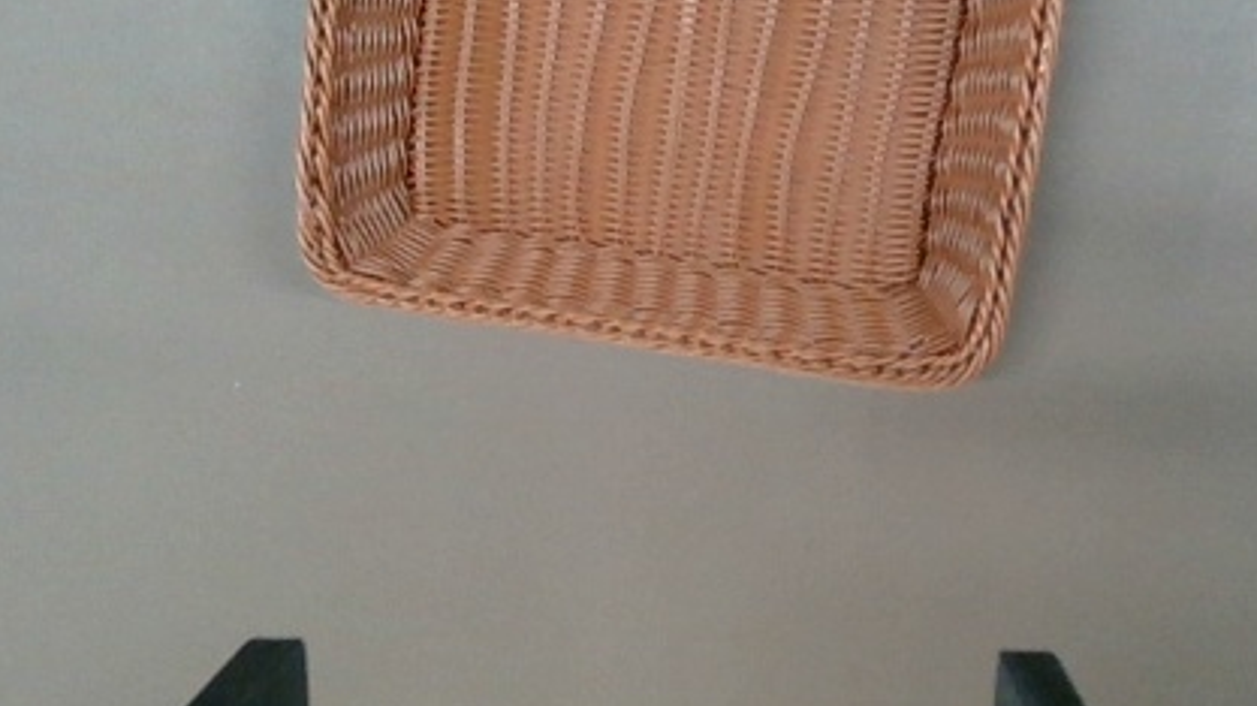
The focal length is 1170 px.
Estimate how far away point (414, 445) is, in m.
0.64
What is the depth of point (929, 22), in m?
0.59
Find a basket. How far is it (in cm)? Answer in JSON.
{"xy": [667, 79], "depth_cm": 60.2}
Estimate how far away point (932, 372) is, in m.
0.56
